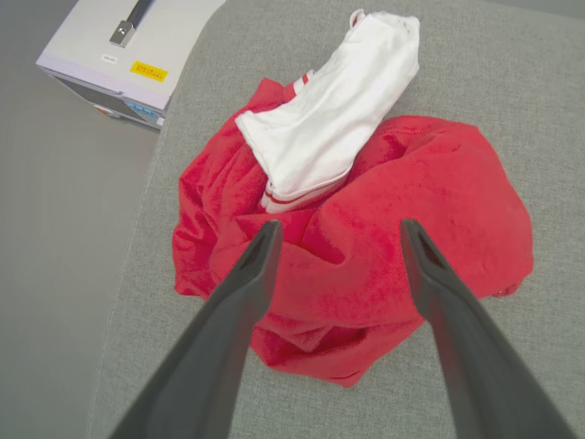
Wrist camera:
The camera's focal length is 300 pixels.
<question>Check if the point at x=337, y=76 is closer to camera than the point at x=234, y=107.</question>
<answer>Yes.</answer>
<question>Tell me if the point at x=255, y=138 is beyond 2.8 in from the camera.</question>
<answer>Yes.</answer>
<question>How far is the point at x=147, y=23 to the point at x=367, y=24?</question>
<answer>About 19.0 in apart.</answer>
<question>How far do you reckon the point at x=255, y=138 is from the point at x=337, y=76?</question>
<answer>My estimate is 2.4 in.</answer>
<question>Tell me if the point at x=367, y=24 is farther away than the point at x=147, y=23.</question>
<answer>No.</answer>
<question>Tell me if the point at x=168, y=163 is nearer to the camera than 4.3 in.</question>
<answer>No.</answer>
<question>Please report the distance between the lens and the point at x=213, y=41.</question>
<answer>Estimated at 10.8 in.</answer>
